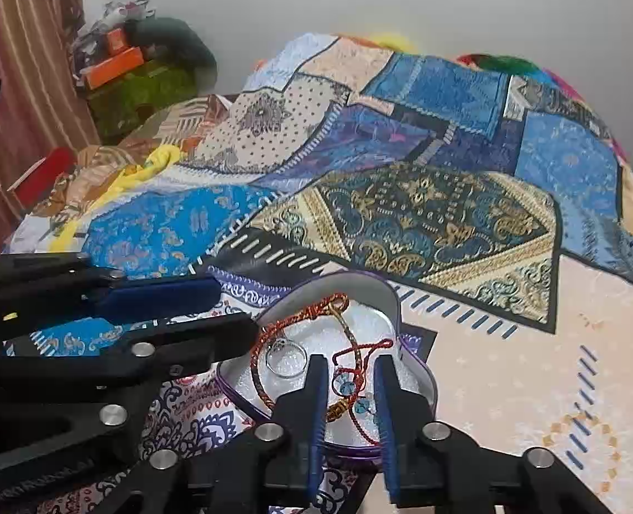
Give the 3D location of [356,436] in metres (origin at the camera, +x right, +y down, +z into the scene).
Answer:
(0.016, 0.075, 0.129)

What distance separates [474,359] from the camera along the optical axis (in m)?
0.173

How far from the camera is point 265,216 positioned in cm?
26.7

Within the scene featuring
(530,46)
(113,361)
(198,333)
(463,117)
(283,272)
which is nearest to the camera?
(113,361)

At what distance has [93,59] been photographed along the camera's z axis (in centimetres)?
123.8

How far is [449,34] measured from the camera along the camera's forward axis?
1073mm

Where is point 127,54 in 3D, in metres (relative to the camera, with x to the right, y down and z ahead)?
(-0.858, -0.913, 1.159)

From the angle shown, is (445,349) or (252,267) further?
(252,267)

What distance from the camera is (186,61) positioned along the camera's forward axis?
143.5 centimetres

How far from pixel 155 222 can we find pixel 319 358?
27.1cm

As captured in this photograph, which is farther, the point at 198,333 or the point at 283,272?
the point at 283,272

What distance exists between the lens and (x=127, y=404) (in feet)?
0.243

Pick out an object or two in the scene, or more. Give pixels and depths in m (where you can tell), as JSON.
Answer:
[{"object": "clear ring", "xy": [287, 358]}, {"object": "heart-shaped tin", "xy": [414, 368], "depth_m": 0.145}, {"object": "patchwork bedspread", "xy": [577, 387], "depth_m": 0.144}]

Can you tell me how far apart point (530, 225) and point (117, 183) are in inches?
26.23

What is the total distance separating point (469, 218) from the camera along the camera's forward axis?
0.241 meters

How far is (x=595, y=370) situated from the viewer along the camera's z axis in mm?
147

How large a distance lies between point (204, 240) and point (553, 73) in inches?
29.72

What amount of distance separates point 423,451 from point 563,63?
150.8 cm
